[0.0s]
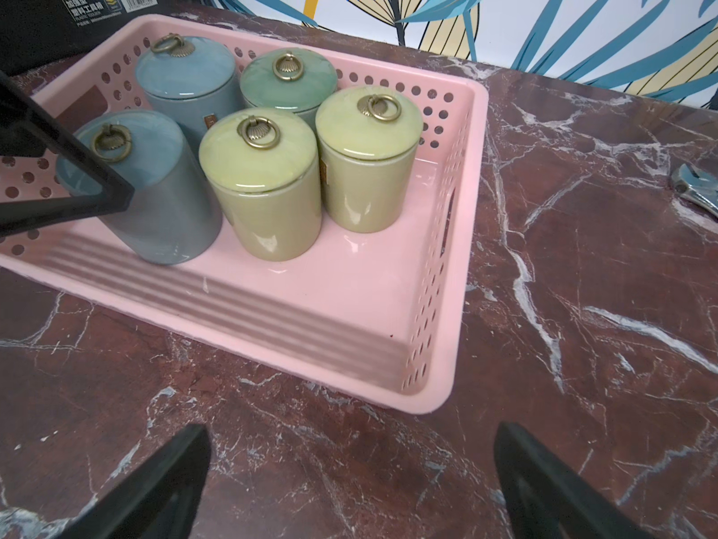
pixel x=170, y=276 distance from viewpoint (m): 0.253
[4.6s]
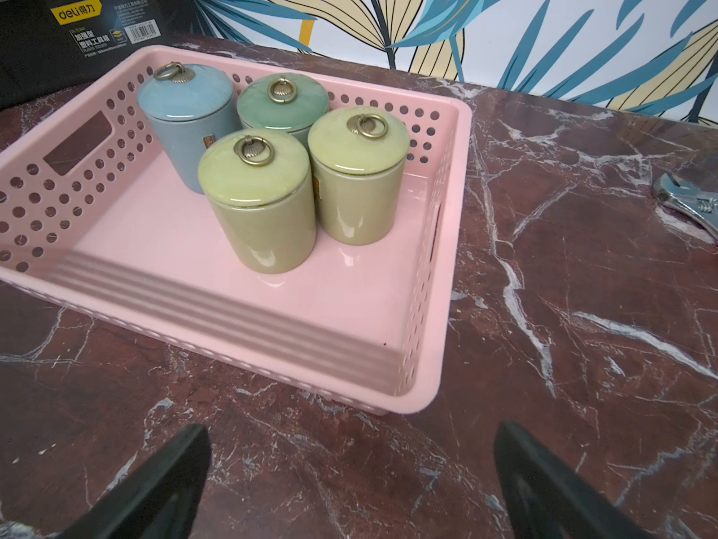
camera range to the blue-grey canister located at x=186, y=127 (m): 0.252
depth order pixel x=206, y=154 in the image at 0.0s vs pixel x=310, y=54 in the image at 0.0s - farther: pixel x=310, y=54 in the image at 0.0s
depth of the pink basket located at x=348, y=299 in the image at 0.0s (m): 0.251
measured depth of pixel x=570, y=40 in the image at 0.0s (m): 0.415
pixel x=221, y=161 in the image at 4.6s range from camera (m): 0.207
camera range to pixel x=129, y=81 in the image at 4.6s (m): 0.294
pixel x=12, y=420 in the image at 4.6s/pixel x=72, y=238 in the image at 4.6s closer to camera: pixel x=12, y=420 in the image at 4.6s
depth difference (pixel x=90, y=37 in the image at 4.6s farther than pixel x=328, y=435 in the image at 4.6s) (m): 0.176
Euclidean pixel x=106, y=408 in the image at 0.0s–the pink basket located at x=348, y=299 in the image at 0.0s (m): 0.185
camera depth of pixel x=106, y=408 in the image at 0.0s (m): 0.205
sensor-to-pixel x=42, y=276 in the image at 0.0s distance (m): 0.158
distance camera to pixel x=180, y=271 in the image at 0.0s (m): 0.257
